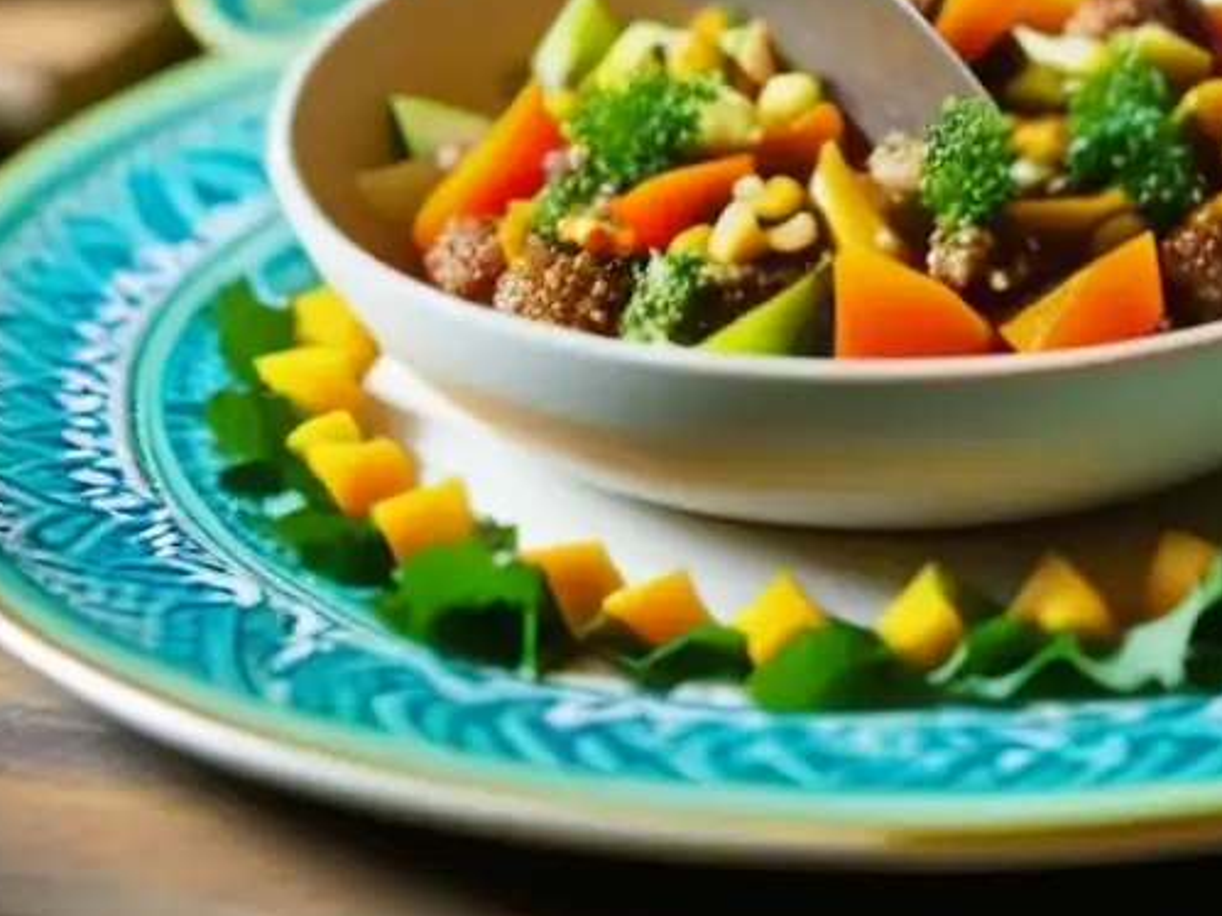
Actual length of the diced carrot at (1095, 302), please. No need to be exact. Spell it out.
Answer: Twenty-six millimetres
Using depth, how far is the white ceramic bowl at (892, 405) from the diced carrot at (1095, 302)? No need to be exact. Spell it out.
Answer: Fifty-three millimetres
